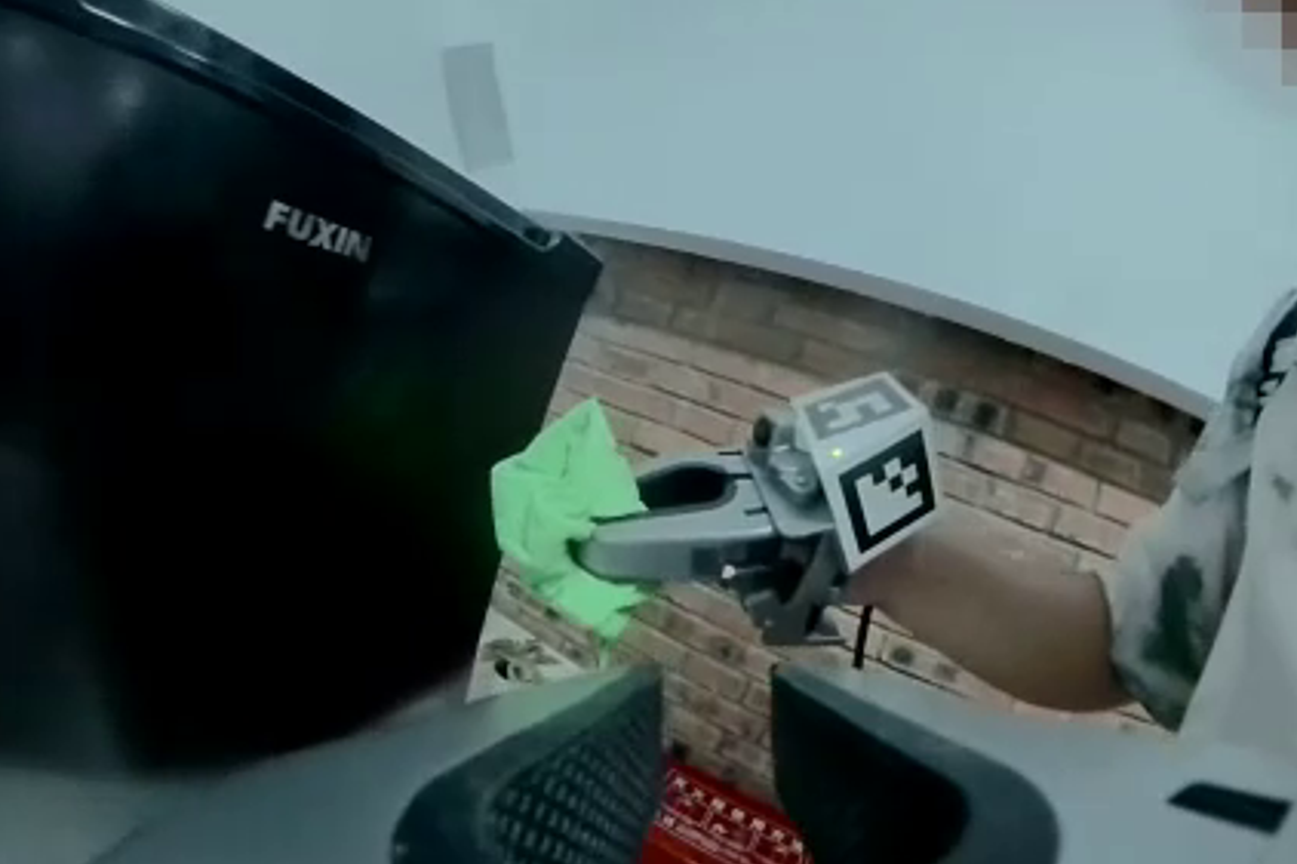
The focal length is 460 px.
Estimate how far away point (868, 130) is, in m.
0.616
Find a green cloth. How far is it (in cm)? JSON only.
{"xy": [570, 478], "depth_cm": 22.0}
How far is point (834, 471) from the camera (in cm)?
20.4
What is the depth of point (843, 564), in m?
0.223
